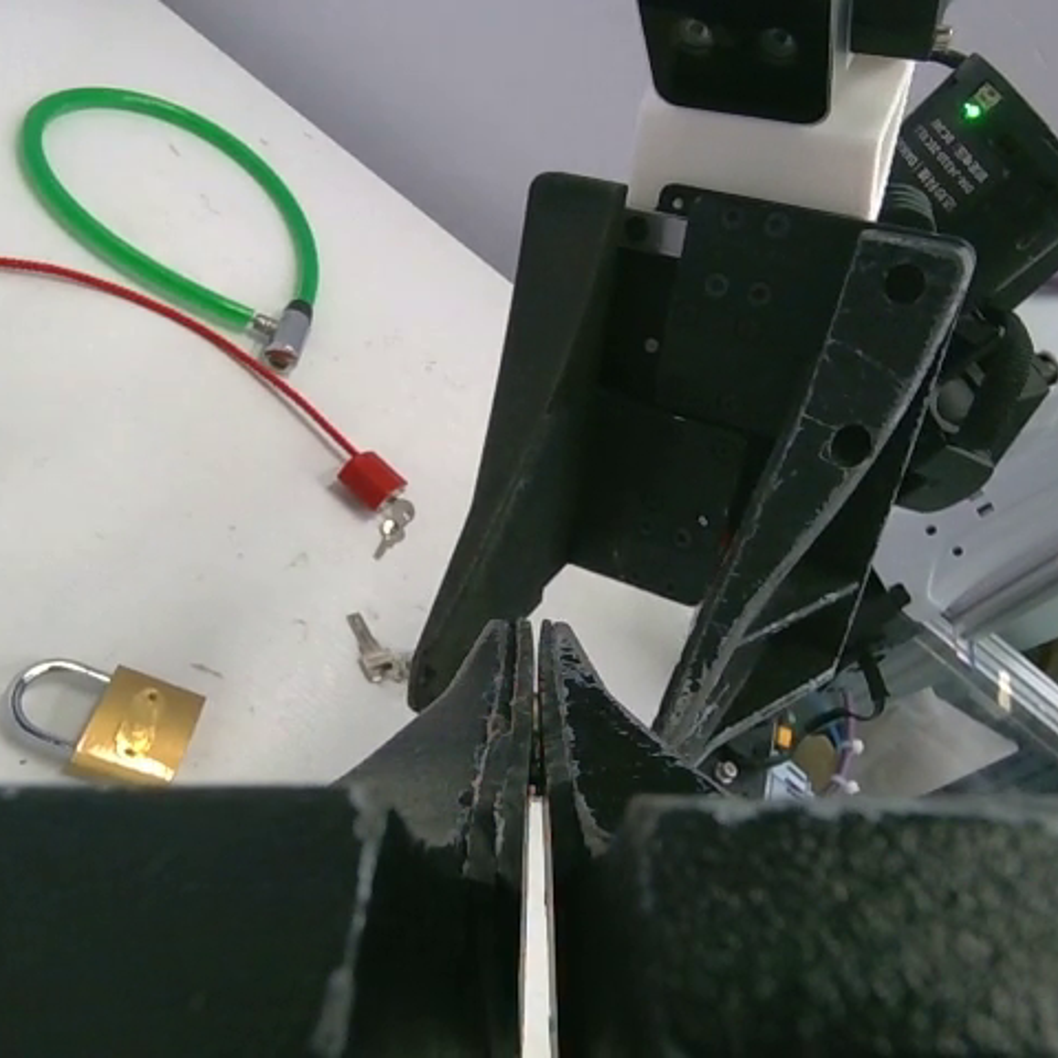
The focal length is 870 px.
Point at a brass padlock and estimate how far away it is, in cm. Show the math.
Pixel: (135, 737)
Edge pixels: (9, 691), (185, 749)
Apparent size = sqrt((185 - 9)**2 + (749 - 691)**2) = 185 px
True size ~ 7.3 cm
Distance from the camera = focal length * true size / apparent size = 870 * 7.3 / 185 = 34.3 cm
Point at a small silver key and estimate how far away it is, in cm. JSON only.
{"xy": [382, 662], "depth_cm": 44.9}
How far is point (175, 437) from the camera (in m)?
0.464
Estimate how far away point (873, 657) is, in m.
0.503
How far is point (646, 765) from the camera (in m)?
0.085
